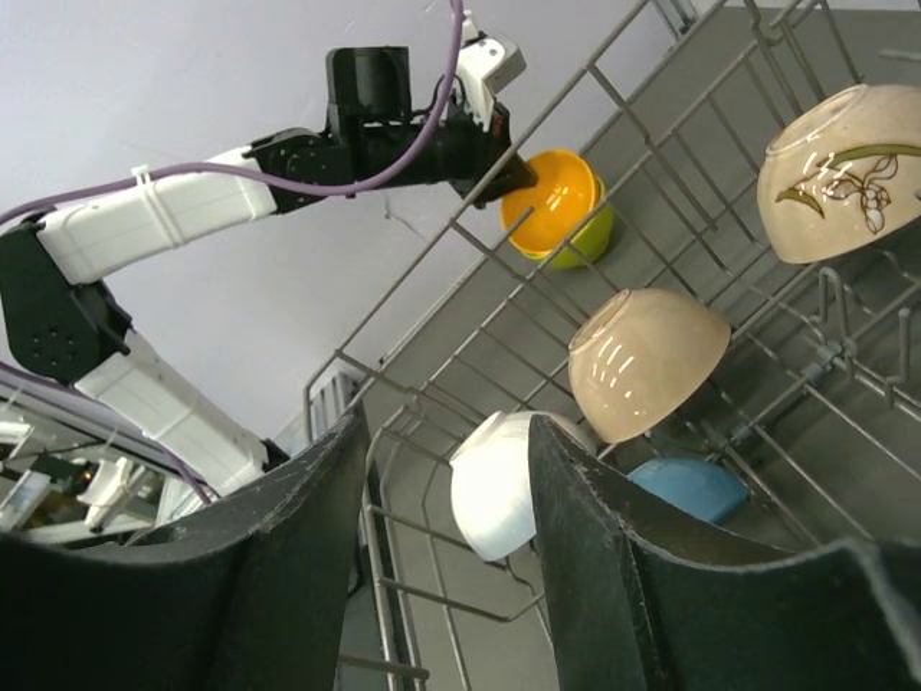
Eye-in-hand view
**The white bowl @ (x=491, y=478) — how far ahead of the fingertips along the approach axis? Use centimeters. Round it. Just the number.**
10

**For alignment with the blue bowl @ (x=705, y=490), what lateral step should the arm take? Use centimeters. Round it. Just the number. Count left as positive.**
-13

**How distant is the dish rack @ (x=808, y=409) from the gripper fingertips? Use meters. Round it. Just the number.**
0.33

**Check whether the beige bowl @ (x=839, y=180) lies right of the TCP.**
yep

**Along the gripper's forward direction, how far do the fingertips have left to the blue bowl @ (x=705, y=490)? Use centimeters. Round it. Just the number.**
5

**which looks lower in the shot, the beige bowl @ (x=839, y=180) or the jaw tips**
the jaw tips

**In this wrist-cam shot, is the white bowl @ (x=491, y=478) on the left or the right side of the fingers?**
right

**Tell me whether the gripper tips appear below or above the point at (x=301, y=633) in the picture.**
above

